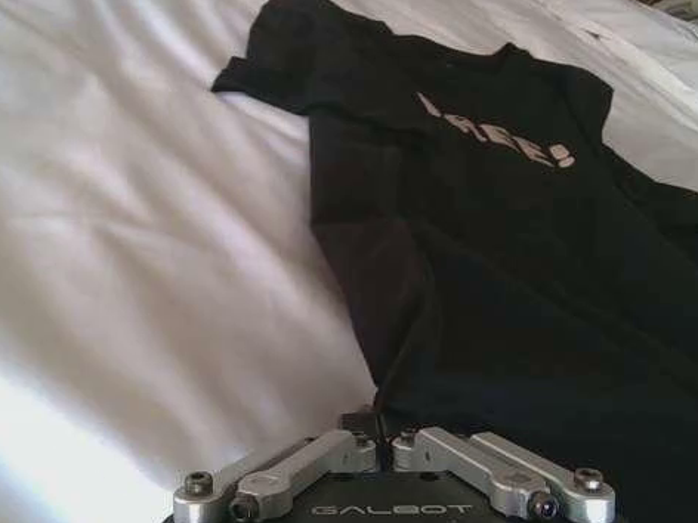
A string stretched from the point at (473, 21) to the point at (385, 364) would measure 34.1 in.
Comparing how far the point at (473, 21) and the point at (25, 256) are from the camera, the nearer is the point at (25, 256).
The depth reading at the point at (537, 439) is 9.9 in.
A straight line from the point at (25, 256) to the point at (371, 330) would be 5.8 in long.
